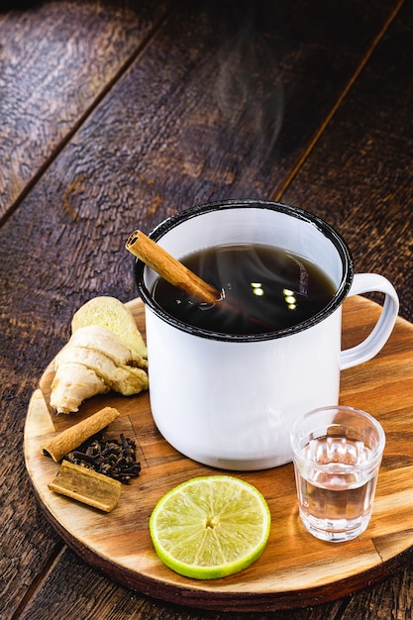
Straight-line distance, the ginger root located at (96, 364) to the surface at (276, 433): 9.1 cm.
The distance of the dark hot drink located at (250, 289) from the surface at (278, 392) is about 6.2 cm.
In camera coordinates, the shot glass has a depth of 58.4 cm.
The real-world distance between the white enamel mug located at (250, 368) and the lime slice located at (210, 527) is approximately 6.4 cm.
The dark hot drink located at (250, 289) sits 64.8 cm from the camera.
The distance from the camera to the surface at (324, 192) is 82.2 cm.
The range from the camera to the white enamel mug is 59.3 cm.
